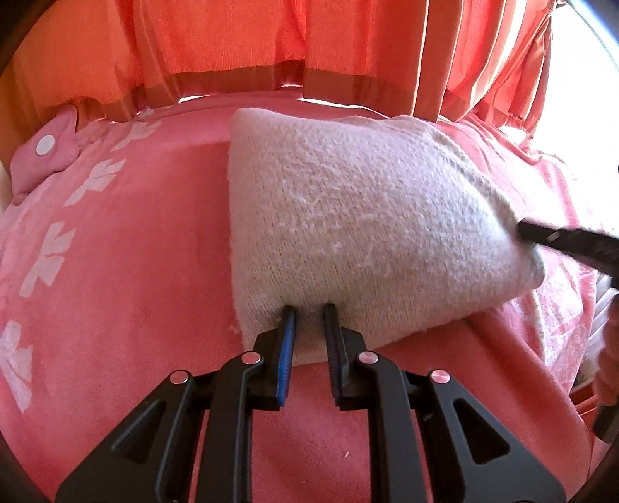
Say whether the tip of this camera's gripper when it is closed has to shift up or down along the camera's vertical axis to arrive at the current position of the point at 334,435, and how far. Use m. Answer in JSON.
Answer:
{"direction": "down", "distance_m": 0.065}

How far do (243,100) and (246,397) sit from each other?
1.711 ft

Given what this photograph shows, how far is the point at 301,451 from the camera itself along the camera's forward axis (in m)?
0.098

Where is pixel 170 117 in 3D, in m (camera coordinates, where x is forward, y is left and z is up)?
(0.372, 0.285, 0.287)

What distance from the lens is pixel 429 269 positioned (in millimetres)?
112

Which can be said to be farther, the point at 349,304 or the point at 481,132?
the point at 481,132

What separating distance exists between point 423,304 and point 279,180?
0.340 feet

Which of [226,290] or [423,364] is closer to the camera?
[423,364]

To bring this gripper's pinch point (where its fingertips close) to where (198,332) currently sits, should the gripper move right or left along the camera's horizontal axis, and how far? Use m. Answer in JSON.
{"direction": "left", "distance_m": 0.071}

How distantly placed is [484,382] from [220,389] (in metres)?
0.178

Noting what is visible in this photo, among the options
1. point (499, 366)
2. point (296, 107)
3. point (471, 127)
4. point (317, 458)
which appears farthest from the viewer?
point (471, 127)

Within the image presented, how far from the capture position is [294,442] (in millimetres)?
102

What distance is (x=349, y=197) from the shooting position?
0.406ft

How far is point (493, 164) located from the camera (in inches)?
14.93

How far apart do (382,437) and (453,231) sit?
0.117m

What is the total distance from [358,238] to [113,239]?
22.7 cm

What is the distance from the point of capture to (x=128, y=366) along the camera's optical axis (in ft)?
0.375

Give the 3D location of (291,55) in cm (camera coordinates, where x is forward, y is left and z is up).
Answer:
(38.4, 3.7, 43.6)

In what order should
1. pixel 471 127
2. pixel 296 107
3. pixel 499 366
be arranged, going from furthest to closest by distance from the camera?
pixel 471 127, pixel 296 107, pixel 499 366

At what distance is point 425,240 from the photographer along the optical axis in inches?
4.53

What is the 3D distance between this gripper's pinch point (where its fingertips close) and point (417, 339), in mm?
80

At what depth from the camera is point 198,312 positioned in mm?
146

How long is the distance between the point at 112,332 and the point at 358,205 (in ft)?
0.627

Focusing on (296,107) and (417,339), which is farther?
(296,107)

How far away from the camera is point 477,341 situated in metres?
0.143

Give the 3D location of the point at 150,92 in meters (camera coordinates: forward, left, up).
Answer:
(0.338, 0.340, 0.352)

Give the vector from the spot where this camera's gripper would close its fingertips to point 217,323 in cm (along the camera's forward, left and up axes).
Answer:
(1.3, 5.9, -0.9)
